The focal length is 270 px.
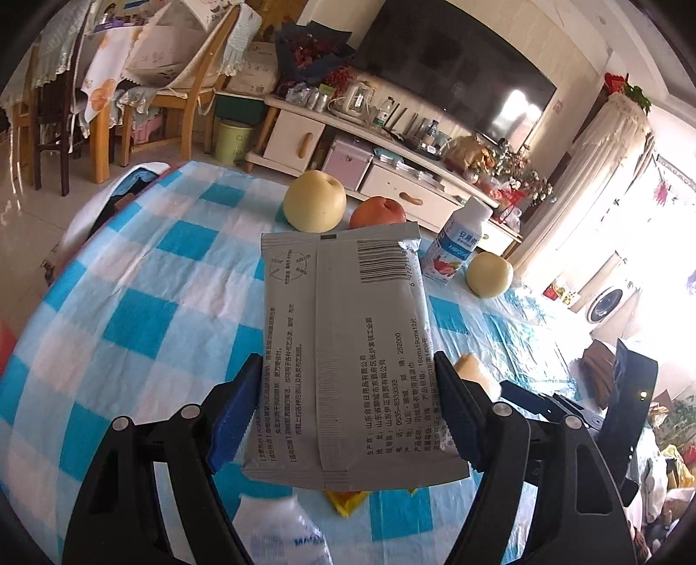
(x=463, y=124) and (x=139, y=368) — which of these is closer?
(x=139, y=368)

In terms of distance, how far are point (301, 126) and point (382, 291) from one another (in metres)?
1.313

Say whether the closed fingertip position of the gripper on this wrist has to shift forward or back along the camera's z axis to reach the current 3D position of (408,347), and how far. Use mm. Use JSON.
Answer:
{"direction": "back", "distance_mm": 22}

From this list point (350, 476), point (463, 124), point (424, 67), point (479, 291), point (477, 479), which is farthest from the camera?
point (463, 124)

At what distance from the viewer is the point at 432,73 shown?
43.69 inches

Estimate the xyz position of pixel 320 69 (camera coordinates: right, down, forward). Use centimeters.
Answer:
(-14.9, -109.4, 101.0)

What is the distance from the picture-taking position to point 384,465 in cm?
8.7

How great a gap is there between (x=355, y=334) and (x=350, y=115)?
1.371 metres

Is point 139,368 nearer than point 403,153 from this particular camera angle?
Yes

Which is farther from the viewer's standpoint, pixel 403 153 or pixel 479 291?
pixel 403 153

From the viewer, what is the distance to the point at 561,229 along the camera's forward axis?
4.416ft

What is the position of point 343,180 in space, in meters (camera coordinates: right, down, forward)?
(-0.031, -0.553, 1.306)

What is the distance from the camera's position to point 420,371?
10.3 centimetres

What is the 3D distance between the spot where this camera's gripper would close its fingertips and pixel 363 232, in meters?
0.068

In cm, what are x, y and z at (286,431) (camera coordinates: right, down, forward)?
(-2.5, 5.7, 9.3)

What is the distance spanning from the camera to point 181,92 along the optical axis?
78.8 centimetres

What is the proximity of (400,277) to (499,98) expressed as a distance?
1.807m

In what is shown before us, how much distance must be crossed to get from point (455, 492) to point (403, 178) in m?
1.392

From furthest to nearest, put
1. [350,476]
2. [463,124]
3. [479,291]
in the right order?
1. [463,124]
2. [479,291]
3. [350,476]

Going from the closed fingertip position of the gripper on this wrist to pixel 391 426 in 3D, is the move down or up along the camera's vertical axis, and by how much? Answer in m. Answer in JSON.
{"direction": "down", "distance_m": 0.019}

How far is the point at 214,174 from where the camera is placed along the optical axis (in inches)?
13.86

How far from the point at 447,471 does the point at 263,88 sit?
1575 millimetres

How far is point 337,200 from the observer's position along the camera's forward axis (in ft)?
1.023

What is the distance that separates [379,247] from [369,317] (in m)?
0.041

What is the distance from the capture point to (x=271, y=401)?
9.9 cm

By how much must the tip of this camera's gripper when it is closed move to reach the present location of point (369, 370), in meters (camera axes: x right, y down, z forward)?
(0.008, -0.002, -0.026)

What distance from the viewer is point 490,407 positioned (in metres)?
0.071
